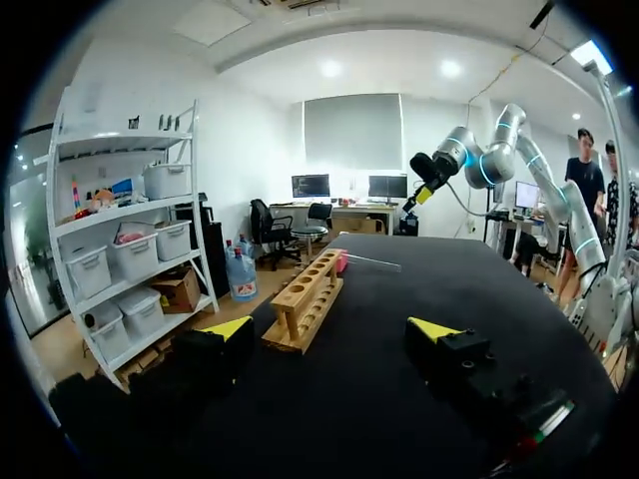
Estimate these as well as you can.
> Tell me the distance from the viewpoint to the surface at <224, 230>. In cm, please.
about 220.0cm
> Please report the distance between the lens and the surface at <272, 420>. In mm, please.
about 156mm
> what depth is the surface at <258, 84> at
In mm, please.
about 1999mm
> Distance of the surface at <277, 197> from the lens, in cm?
about 307.0cm
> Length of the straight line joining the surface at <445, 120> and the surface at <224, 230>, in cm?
about 309.8cm
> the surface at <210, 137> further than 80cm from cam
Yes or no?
yes
